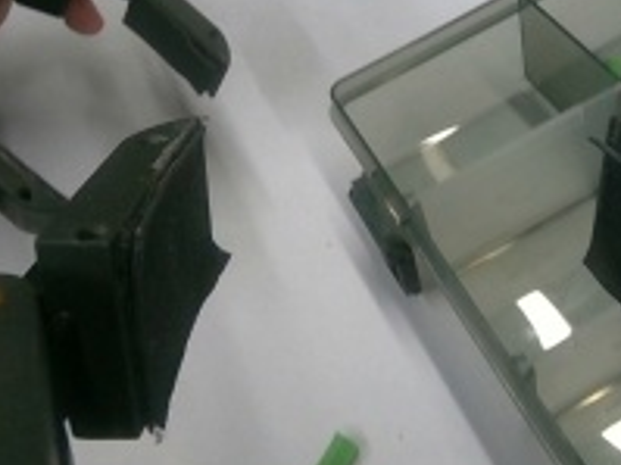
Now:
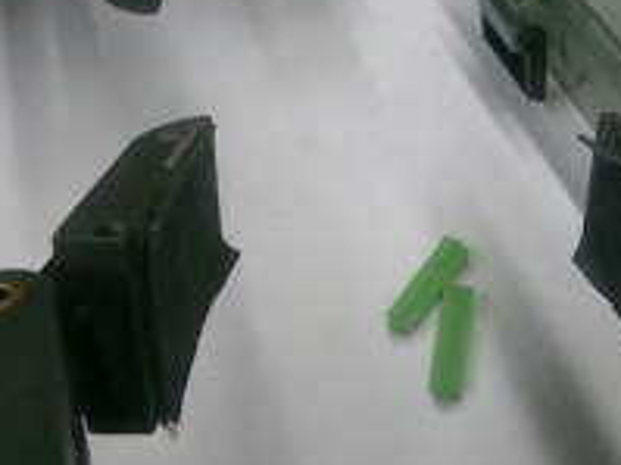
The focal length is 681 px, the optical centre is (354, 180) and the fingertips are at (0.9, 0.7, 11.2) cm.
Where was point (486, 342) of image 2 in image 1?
out of view
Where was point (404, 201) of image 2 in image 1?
[301, 394]
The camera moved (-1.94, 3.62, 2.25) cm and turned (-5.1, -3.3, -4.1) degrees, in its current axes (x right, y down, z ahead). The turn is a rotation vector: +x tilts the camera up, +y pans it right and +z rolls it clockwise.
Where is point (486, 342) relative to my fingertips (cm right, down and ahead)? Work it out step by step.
Match in image 1: out of view, so can't triangulate
Depth ≈ 14.5 cm
Right of the camera = (x - centre x) · depth / focal length = (486 - 354) · 14.5 / 681 = 2.8 cm
Down from the camera = (y - centre y) · depth / focal length = (342 - 180) · 14.5 / 681 = 3.4 cm
From the fingertips = (right, down, depth) - fingertips = (2.8, 3.4, 14.5) - (0.9, 0.7, 11.2) = (1.9, 2.7, 3.3) cm
Would the fingertips close on that exact spot? no
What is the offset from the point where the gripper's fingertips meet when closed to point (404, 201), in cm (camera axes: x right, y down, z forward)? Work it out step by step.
Match in image 1: (301, 394)
Lens distortion: small
Without the rotation = (301, 394) rotated by (5.1, 3.3, 4.1) degrees = (328, 326)
Shift in y = 326 - 201 = 125 px
Pixels from centre = 326 - 180 = 146 px
Depth = (focal length · move down - pixels from centre · move ahead) / shift = (681 · 3.62 - 146 · 2.25) / 125 = (2465.22 - 328.5) / 125 = 2136.72 / 125 = 17.1 cm
Right of the camera = (x - centre x) · depth / focal length = (404 - 354) · 17.1 / 681 = 1.3 cm
Down from the camera = (y - centre y) · depth / focal length = (201 - 180) · 17.1 / 681 = 0.5 cm
From the fingertips = (right, down, depth) - fingertips = (1.3, 0.5, 17.1) - (0.9, 0.7, 11.2) = (0.4, -0.2, 5.9) cm
Would the fingertips close on that exact spot? no
